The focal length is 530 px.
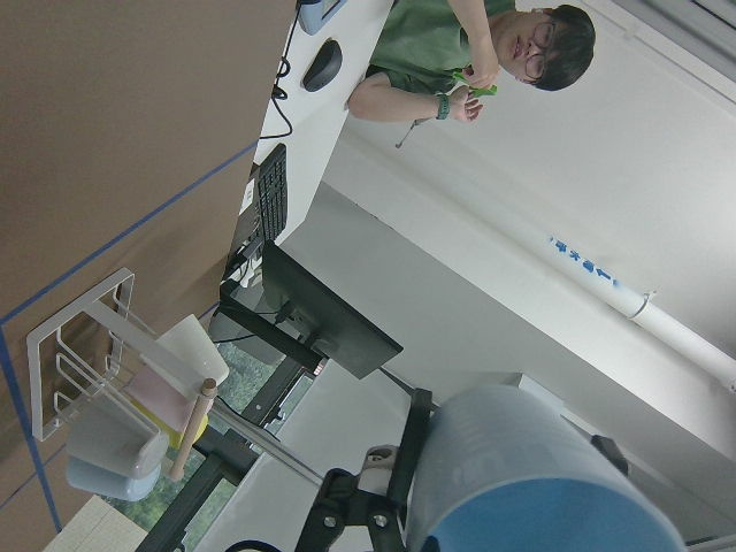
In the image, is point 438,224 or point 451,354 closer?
point 438,224

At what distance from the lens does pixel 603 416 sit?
2508 mm

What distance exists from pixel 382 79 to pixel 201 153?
89.4 cm

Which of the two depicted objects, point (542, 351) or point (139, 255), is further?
point (542, 351)

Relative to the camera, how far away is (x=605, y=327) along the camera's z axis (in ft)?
8.193

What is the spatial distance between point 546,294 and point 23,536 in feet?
7.094

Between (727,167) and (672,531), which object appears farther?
(727,167)

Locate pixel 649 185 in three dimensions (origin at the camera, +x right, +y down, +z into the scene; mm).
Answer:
(1287, -428, 2449)

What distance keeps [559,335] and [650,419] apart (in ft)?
1.827

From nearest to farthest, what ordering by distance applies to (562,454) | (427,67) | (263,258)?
(562,454)
(263,258)
(427,67)

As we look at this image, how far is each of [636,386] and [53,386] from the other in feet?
7.716

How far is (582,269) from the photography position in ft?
8.001

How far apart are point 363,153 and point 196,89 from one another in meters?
2.126

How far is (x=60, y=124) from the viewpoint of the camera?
388 millimetres

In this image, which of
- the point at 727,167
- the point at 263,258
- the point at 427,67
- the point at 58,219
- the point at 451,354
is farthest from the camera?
the point at 451,354

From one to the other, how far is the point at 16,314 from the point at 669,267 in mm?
2821

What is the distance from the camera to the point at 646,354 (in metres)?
2.490

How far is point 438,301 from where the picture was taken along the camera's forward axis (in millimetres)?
2527

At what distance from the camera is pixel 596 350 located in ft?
7.864

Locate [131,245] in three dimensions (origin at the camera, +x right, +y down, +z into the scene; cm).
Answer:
(-26.5, -3.8, 59.8)

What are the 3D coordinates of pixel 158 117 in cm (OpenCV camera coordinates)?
(-19.4, -14.9, 49.3)

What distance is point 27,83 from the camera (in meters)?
0.340

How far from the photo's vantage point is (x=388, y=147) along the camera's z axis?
2606mm
